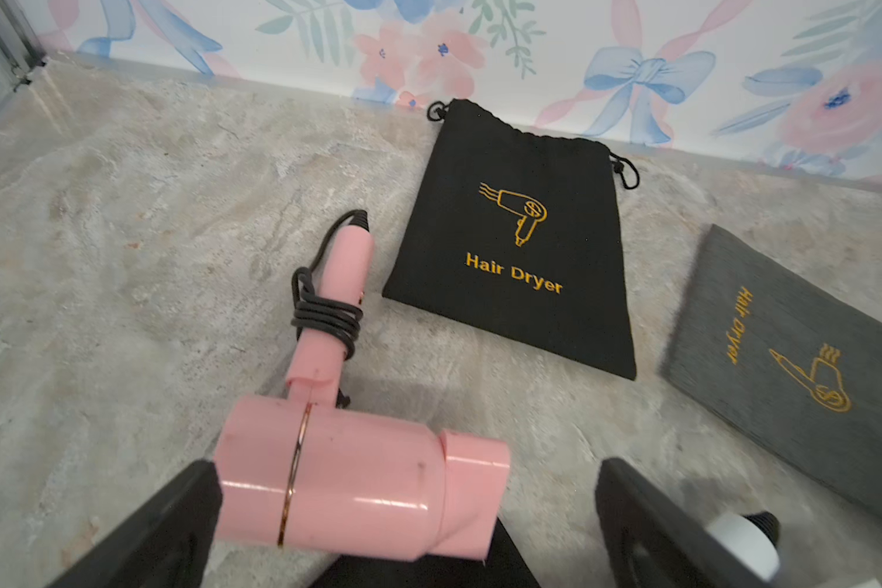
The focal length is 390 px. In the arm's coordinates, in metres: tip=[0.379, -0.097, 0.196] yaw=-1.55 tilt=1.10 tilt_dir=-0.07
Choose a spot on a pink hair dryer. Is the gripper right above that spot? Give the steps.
Pink hair dryer: pixel (333, 480)
Where the gripper would land: (366, 514)
Error right in the picture ≈ -0.018 m
Error up in the picture ≈ 0.012 m
Picture right, in the arm's axes = (cos(yaw), sin(yaw)) = (cos(-1.55), sin(-1.55)) = (0.021, -1.000)
Picture up, in the arm's axes = (-sin(yaw), cos(yaw)) = (1.000, 0.021)
Move = error right × picture right + error up × picture up = -0.018 × (0.021, -1.000) + 0.012 × (1.000, 0.021) = (0.012, 0.018) m
New position = tip + move = (0.379, -0.097) + (0.012, 0.018) = (0.391, -0.079) m
Distance to move = √(0.012² + 0.018²) = 0.022 m
Lined up (within 0.02 m)? 0.022 ≥ 0.02, so no
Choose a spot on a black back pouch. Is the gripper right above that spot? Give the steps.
Black back pouch: pixel (508, 261)
Where the gripper would land: (366, 514)
Error right in the picture ≈ 0.121 m
Error up in the picture ≈ 0.188 m
Picture right, in the arm's axes = (cos(yaw), sin(yaw)) = (cos(-1.55), sin(-1.55)) = (0.021, -1.000)
Picture up, in the arm's axes = (-sin(yaw), cos(yaw)) = (1.000, 0.021)
Move = error right × picture right + error up × picture up = 0.121 × (0.021, -1.000) + 0.188 × (1.000, 0.021) = (0.191, -0.117) m
New position = tip + move = (0.379, -0.097) + (0.191, -0.117) = (0.570, -0.214) m
Distance to move = √(0.191² + (-0.117)²) = 0.224 m
Lined up (within 0.02 m)? 0.224 ≥ 0.02, so no
